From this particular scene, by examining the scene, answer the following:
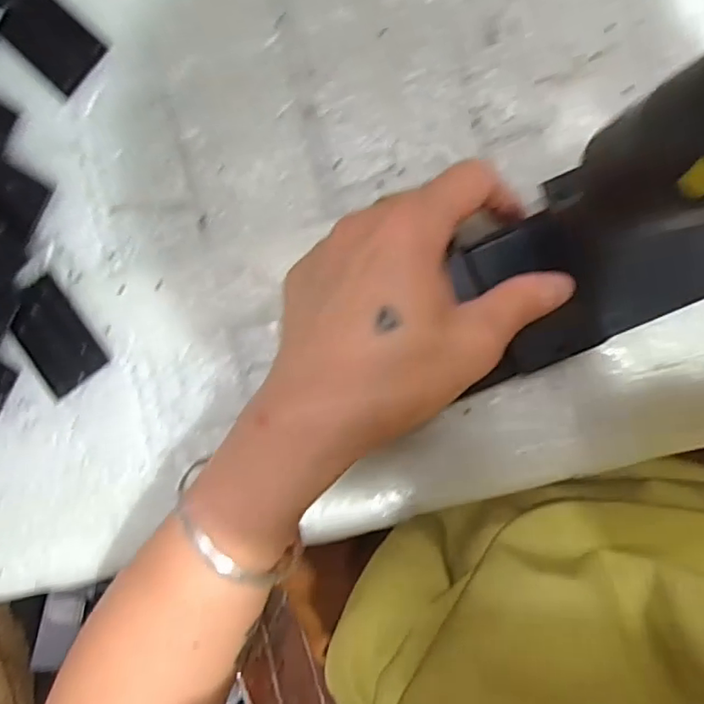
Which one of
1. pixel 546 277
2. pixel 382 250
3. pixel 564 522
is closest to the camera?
pixel 382 250

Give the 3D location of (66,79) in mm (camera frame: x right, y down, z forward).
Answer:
(-140, -134, 278)

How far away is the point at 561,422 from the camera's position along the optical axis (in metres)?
0.27

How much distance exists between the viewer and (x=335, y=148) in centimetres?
27.2

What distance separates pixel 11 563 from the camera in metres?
0.29

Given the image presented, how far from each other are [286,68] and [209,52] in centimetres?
3.9

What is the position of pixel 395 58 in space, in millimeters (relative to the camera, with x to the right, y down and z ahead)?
(20, -136, 269)

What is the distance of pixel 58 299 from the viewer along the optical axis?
0.28m

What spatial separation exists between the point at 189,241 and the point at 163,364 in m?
0.06

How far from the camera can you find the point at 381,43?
269 mm

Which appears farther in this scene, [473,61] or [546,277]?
[473,61]

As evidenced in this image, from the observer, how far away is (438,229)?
0.668 ft

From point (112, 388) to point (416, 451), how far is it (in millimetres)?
151

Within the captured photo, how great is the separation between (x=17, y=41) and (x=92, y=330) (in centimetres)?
14.9

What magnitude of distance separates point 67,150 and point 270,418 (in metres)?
0.19

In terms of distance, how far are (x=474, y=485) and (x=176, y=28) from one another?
261mm

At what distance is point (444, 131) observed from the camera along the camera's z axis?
26.9cm

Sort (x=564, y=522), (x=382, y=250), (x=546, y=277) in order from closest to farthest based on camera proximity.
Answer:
(x=382, y=250), (x=546, y=277), (x=564, y=522)

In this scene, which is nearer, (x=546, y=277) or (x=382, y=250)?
(x=382, y=250)

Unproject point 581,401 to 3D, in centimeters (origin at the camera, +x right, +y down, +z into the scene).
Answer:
(10.3, 2.2, 26.6)

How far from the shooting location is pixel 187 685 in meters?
0.21

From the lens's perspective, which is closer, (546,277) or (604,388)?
(546,277)

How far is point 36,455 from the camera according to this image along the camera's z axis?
284 mm
